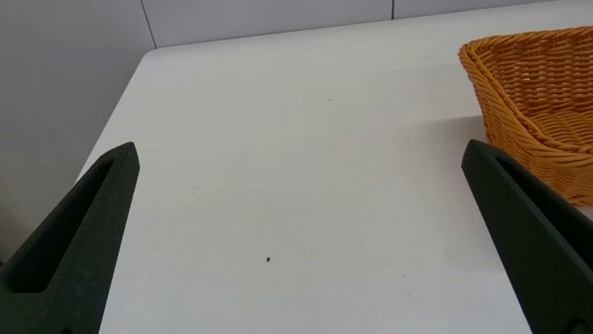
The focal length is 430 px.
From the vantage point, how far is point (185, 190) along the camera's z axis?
0.44 m

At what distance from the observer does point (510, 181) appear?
102mm

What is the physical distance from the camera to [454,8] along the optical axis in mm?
712

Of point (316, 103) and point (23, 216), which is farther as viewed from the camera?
point (23, 216)

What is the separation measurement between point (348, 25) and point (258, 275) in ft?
1.63

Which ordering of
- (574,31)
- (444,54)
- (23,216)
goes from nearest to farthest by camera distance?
(574,31)
(444,54)
(23,216)

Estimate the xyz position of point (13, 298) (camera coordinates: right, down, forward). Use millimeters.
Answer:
(-48, 22, 69)

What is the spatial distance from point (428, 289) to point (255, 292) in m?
0.13

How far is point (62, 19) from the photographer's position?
0.69 m

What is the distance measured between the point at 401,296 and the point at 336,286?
0.05 m

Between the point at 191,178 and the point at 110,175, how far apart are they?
361mm

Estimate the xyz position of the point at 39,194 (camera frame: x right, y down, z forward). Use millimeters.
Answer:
(-589, 63, 960)

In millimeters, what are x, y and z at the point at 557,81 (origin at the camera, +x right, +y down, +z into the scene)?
(266, -87, 455)

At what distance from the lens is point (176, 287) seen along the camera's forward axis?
0.35m

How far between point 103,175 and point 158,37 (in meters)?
0.68

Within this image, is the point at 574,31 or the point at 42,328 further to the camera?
the point at 574,31

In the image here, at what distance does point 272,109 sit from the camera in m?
0.54

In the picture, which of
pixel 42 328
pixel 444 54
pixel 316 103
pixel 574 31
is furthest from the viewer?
pixel 444 54

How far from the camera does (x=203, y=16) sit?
0.70 meters

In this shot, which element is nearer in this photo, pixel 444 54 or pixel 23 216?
pixel 444 54

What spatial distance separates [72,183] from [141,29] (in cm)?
42.3

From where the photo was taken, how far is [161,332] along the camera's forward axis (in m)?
0.32

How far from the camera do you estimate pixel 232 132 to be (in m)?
0.52
